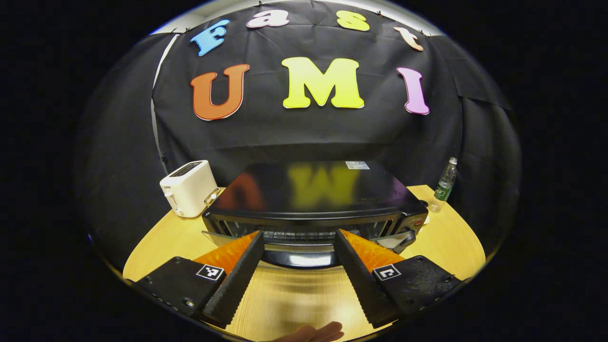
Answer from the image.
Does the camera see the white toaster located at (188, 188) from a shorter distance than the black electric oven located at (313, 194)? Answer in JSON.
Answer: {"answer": false}
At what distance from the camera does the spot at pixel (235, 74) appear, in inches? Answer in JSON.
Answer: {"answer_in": 18.1}
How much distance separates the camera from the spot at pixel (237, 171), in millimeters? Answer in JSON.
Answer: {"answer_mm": 617}
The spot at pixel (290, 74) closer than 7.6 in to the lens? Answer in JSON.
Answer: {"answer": false}
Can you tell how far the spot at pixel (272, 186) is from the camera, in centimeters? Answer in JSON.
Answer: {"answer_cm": 23.6}
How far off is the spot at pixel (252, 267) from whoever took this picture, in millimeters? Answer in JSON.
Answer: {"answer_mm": 99}
